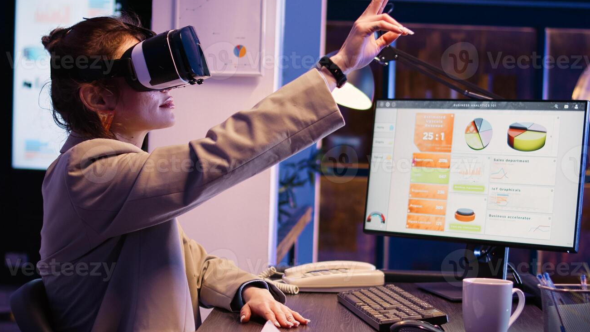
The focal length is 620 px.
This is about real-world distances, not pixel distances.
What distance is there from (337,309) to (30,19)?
374 cm

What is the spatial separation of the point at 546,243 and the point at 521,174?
17 cm

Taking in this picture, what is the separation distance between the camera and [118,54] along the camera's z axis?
1.26 m

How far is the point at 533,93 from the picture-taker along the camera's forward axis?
14.6 ft

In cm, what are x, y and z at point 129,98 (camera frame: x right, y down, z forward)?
(-34, -14, 127)

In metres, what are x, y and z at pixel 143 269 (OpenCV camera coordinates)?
(-0.28, 0.19, 1.16)

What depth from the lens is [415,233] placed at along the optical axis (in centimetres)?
152

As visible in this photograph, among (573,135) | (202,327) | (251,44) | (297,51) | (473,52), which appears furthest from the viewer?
(473,52)

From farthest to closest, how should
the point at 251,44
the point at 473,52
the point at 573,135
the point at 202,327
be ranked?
the point at 473,52, the point at 251,44, the point at 573,135, the point at 202,327

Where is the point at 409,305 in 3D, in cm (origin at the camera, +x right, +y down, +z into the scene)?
(23, 28, 123)

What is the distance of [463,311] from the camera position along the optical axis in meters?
1.10

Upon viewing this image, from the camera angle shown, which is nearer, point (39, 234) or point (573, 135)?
point (573, 135)

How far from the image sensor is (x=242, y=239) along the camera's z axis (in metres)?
2.22

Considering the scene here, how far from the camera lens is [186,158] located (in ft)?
3.38

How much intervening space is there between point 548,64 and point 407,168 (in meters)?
3.37

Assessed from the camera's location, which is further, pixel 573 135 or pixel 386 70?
pixel 386 70

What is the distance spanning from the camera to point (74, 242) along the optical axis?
3.78 ft

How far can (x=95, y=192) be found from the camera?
1071mm

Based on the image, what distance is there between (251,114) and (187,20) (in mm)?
1281

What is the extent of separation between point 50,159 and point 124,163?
3.62 m

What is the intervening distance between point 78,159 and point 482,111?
0.92 meters

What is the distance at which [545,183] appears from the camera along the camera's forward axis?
1.37 meters

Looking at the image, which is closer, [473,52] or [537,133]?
[537,133]
